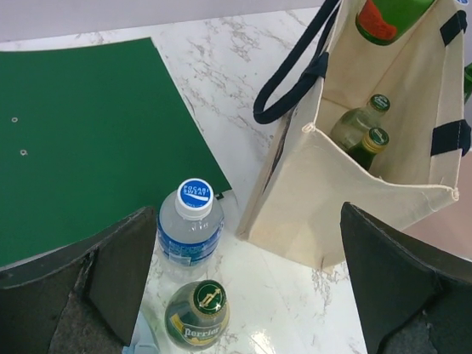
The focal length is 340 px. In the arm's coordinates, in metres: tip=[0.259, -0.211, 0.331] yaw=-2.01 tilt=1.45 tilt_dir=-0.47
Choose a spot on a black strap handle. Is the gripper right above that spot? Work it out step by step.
Black strap handle: at (326, 14)
Spot straight below the gripper: (212, 286)
Error right in the picture: about 0.122 m
Error up in the picture: about 0.337 m
Picture right, in the arm's axes = (cos(yaw), sin(yaw)) = (cos(-2.01), sin(-2.01)) = (-0.425, -0.905)
Picture up, in the arm's axes = (-sin(yaw), cos(yaw)) = (0.905, -0.425)
Move = error right * picture right + error up * picture up = 0.122 * (-0.425, -0.905) + 0.337 * (0.905, -0.425) = (0.253, -0.254) m
New position = tip + move = (0.259, -0.211) + (0.253, -0.254) = (0.512, -0.465) m
Distance to move = sqrt(0.253^2 + (-0.254)^2) = 0.359 m
Lined up (within 0.02 m)? 0.359 >= 0.02, so no
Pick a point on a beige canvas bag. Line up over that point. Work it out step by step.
Beige canvas bag: at (308, 176)
Spot straight below the gripper: (212, 286)
Error right in the picture: about 0.079 m
Error up in the picture: about 0.097 m
Picture right, in the arm's axes = (cos(yaw), sin(yaw)) = (cos(-2.01), sin(-2.01)) = (-0.425, -0.905)
Picture up, in the arm's axes = (-sin(yaw), cos(yaw)) = (0.905, -0.425)
Move = error right * picture right + error up * picture up = 0.079 * (-0.425, -0.905) + 0.097 * (0.905, -0.425) = (0.054, -0.113) m
New position = tip + move = (0.259, -0.211) + (0.054, -0.113) = (0.313, -0.324) m
Distance to move = sqrt(0.054^2 + (-0.113)^2) = 0.125 m
Lined up before the move (within 0.02 m)? 0.125 >= 0.02, so no
